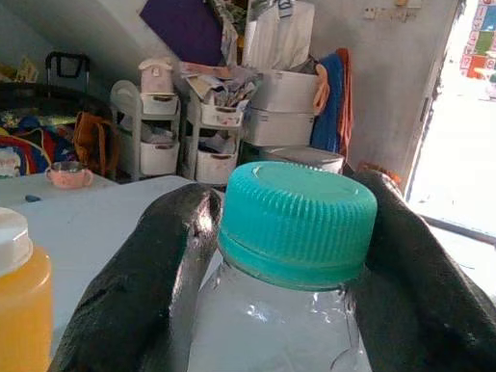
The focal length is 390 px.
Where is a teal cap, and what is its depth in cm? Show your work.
Position in the image: (299, 220)
Opposite edges: (223, 211), (369, 243)
Size in pixels = sqrt((369 - 223)^2 + (243 - 211)^2) = 149 px
Real size ≈ 2.8 cm
Depth = focal length * real size / size in pixels = 390 * 2.8 / 149 = 7.3 cm
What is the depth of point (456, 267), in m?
0.064
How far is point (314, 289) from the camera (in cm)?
7.2
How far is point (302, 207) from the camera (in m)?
0.067
